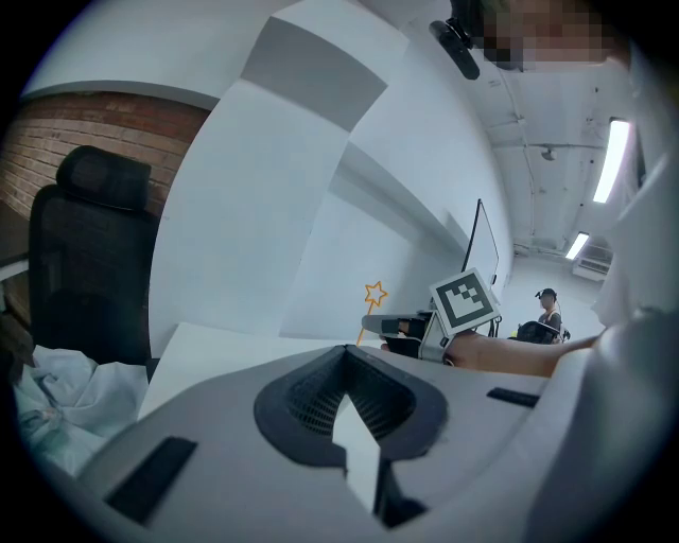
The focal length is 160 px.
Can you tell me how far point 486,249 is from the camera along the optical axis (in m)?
0.973

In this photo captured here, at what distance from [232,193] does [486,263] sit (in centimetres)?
163.7

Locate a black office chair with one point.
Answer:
(85,255)

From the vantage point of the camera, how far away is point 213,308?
14.70 inches

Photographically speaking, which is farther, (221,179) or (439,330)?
(221,179)

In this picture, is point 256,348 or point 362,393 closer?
point 362,393

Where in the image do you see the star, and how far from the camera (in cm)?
[375,293], 91.4 cm

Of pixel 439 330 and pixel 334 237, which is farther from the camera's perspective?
pixel 334 237

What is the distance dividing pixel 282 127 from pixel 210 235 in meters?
0.359

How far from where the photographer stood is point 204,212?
31.9 cm

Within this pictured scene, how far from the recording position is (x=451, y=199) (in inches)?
33.81

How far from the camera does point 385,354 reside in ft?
0.285

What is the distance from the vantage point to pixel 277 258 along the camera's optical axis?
0.436 metres

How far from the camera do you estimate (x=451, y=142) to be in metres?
0.775

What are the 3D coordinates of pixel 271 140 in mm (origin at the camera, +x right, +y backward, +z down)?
(-193, -349, -354)

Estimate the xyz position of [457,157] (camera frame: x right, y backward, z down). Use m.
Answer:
(0.816, -0.836, -0.783)

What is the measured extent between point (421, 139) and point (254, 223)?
0.881 m

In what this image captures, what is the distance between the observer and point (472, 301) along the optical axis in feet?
0.493

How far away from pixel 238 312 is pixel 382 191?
32.27 inches
